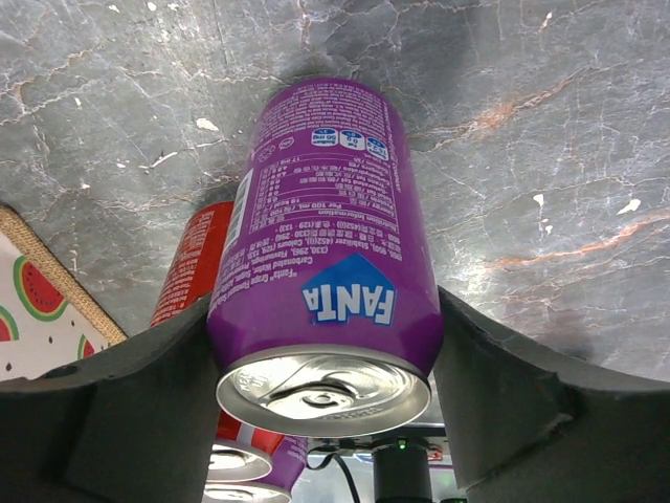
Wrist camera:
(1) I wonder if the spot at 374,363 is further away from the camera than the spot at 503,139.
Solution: Nope
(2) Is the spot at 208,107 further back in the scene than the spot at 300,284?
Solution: Yep
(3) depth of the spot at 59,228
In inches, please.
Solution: Roughly 8.9in.
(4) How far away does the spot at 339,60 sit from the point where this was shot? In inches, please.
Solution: 6.0in.
